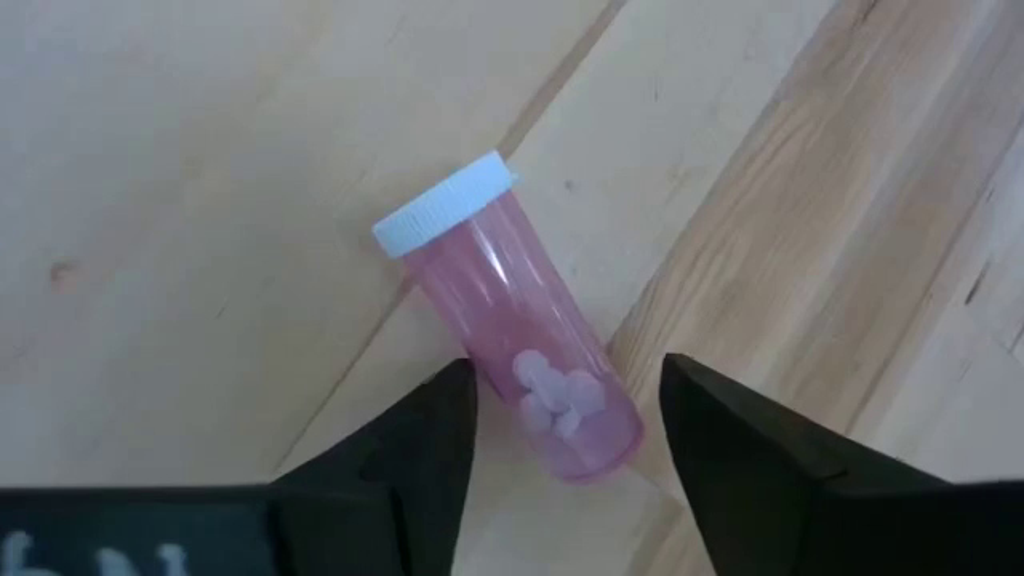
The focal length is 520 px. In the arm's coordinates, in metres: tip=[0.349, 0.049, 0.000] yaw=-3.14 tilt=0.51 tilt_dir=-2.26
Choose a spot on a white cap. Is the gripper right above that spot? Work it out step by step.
White cap: at (440, 204)
Spot straight below the gripper: (569, 378)
Gap right in the picture ~ -0.031 m
Gap up in the picture ~ 0.031 m
Picture right, in the arm's axes = (cos(yaw), sin(yaw)) = (cos(-3.14), sin(-3.14)) = (-1.000, -0.002)
Picture up, in the arm's axes = (-sin(yaw), cos(yaw)) = (0.002, -1.000)
Move = gap right * picture right + gap up * picture up = -0.031 * (-1.000, -0.002) + 0.031 * (0.002, -1.000) = (0.031, -0.031) m
Target = tip + move = (0.349, 0.049) + (0.031, -0.031) = (0.380, 0.018) m
Length of the move = sqrt(0.031**2 + (-0.031)**2) = 0.044 m
Lined up (within 0.02 m)? 0.044 >= 0.02, so no
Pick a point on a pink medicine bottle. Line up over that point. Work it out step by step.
Pink medicine bottle: at (516, 340)
Spot straight below the gripper: (569, 378)
Gap right in the picture ~ -0.015 m
Gap up in the picture ~ 0.009 m
Picture right, in the arm's axes = (cos(yaw), sin(yaw)) = (cos(-3.14), sin(-3.14)) = (-1.000, -0.002)
Picture up, in the arm's axes = (-sin(yaw), cos(yaw)) = (0.002, -1.000)
Move = gap right * picture right + gap up * picture up = -0.015 * (-1.000, -0.002) + 0.009 * (0.002, -1.000) = (0.015, -0.009) m
Target = tip + move = (0.349, 0.049) + (0.015, -0.009) = (0.364, 0.040) m
Length of the move = sqrt(0.015**2 + (-0.009)**2) = 0.017 m
Lined up before moving (within 0.02 m)? 0.017 < 0.02, so yes
